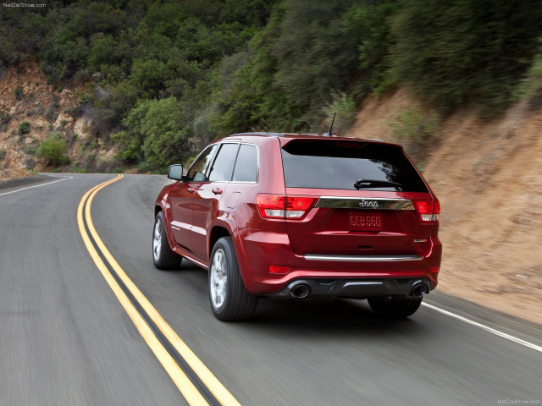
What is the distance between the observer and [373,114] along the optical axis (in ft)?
56.2

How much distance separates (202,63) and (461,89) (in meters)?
61.9

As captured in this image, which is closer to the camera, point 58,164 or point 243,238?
point 243,238

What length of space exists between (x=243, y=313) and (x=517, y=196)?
19.1 ft

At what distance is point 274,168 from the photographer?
17.2 feet

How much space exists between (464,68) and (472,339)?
8.28 m

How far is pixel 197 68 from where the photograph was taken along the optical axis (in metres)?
69.8

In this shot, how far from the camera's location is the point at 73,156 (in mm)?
66500

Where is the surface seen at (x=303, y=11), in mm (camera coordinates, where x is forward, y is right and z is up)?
(19531, 1069, 6290)

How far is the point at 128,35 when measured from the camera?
79.1 m

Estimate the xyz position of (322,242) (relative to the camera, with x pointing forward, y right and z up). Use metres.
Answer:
(5.03, 0.43, -0.33)

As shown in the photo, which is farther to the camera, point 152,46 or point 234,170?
point 152,46

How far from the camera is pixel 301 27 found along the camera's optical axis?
19.6 m

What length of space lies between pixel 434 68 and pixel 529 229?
5451 millimetres

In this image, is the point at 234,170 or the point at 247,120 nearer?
the point at 234,170

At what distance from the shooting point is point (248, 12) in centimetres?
7806

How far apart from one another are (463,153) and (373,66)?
6734 millimetres

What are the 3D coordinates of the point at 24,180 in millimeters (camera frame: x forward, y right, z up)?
(28422, -11780, 1071)

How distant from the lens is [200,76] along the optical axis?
6862cm

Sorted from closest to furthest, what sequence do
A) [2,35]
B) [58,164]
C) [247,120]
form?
1. [247,120]
2. [58,164]
3. [2,35]

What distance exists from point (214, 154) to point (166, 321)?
7.09 ft

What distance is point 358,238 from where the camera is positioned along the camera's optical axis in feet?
16.7

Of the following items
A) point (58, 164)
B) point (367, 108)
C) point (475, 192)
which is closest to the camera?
point (475, 192)
